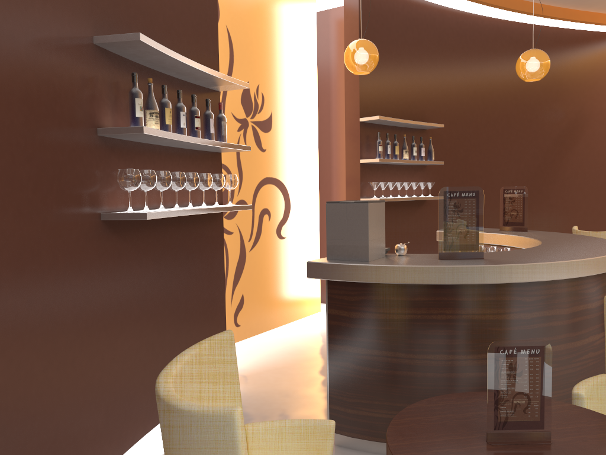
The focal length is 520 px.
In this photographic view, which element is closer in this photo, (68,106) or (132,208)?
(68,106)

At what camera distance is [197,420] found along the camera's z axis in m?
1.21

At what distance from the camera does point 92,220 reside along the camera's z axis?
8.40 feet

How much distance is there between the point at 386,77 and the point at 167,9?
3283mm

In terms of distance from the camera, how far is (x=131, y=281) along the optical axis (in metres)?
2.92

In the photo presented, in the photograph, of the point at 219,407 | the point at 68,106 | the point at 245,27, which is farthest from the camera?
the point at 245,27

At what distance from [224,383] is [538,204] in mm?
6974

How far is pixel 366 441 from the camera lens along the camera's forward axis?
3.02 metres

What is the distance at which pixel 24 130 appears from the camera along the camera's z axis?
2063 mm

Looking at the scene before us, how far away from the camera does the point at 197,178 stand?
3272mm

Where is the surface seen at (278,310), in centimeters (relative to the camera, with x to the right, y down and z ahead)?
(-27, 92, 582)

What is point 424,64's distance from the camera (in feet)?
21.2

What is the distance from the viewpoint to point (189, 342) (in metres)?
3.54

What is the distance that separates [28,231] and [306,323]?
4.20 meters

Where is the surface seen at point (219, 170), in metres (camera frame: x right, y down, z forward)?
(-0.62, -0.42, 3.87)

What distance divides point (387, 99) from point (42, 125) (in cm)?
449

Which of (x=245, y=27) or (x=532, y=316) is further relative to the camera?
(x=245, y=27)

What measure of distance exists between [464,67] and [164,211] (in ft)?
17.7

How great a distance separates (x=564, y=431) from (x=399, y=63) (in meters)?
5.10

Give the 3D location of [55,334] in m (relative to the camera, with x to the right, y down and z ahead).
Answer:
(-1.07, 0.46, 2.26)

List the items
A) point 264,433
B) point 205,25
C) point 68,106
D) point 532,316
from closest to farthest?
point 264,433
point 68,106
point 532,316
point 205,25

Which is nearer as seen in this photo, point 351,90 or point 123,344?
point 123,344

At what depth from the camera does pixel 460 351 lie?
9.30 feet
